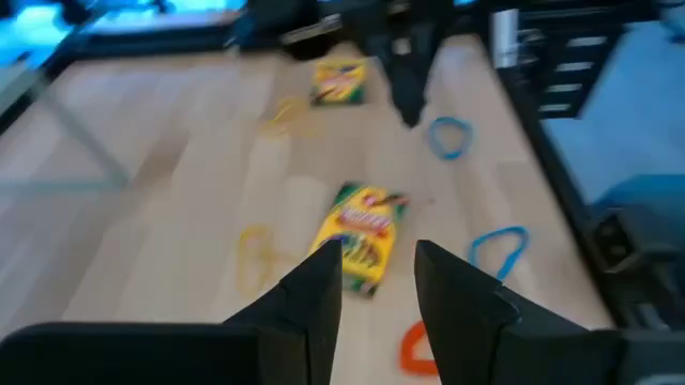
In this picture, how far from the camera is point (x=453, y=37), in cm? 57.3 cm.
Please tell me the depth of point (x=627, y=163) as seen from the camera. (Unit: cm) 142.2 cm.
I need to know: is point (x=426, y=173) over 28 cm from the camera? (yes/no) Yes.
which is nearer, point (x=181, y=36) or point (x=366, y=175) Point (x=366, y=175).
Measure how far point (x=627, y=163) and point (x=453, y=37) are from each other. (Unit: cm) 131.1 cm.
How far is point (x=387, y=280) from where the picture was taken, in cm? 30.9 cm.
